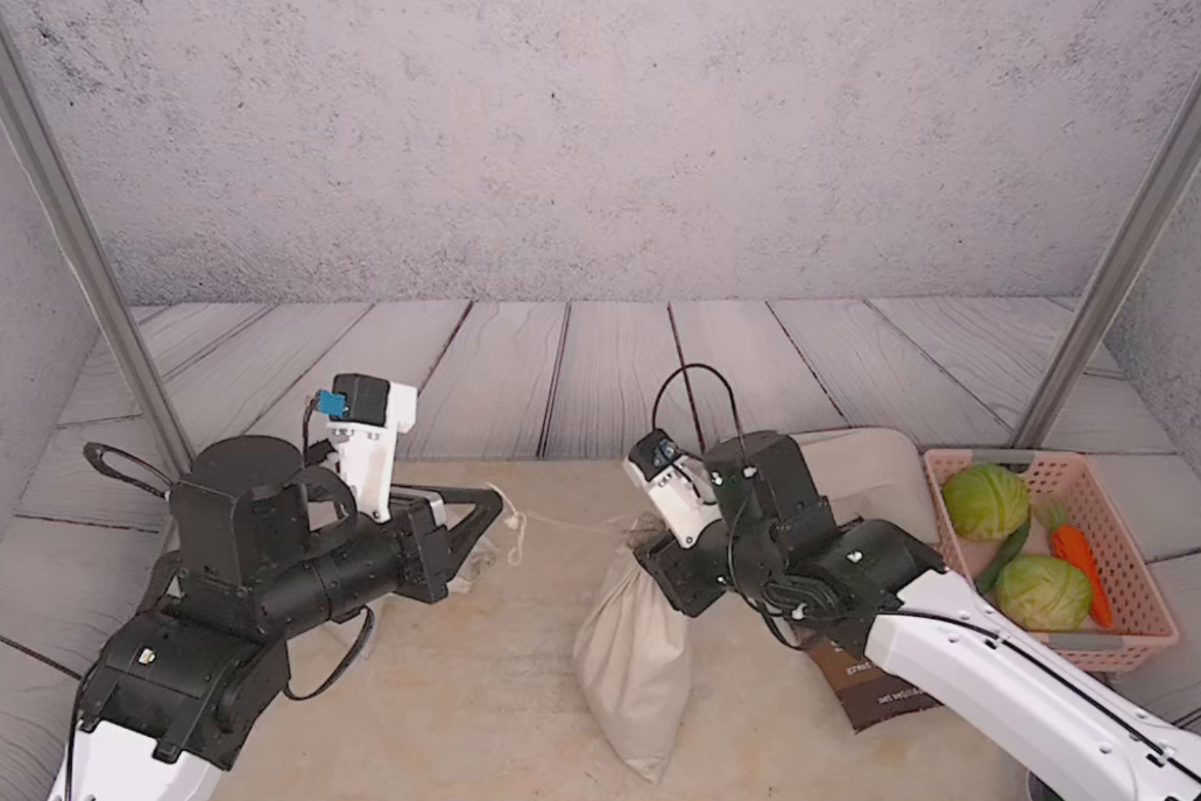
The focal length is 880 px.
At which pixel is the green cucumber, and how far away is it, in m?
(1011, 545), 1.118 m
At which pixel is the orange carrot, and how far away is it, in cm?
(1069, 542), 110.4 cm
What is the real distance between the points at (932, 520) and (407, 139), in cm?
76.1
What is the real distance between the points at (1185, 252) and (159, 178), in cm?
111.5
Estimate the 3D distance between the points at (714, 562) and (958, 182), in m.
0.590
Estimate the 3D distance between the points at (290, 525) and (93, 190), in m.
0.705
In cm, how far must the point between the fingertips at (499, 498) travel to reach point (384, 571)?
11.6
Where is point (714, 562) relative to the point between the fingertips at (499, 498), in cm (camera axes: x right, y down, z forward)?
16.4, 4.8, 4.5
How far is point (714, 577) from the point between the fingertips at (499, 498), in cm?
18.3
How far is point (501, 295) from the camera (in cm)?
107.6
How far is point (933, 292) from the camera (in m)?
1.076
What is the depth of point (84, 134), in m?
0.924
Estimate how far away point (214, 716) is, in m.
0.450
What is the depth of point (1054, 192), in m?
0.981
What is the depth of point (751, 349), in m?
1.130
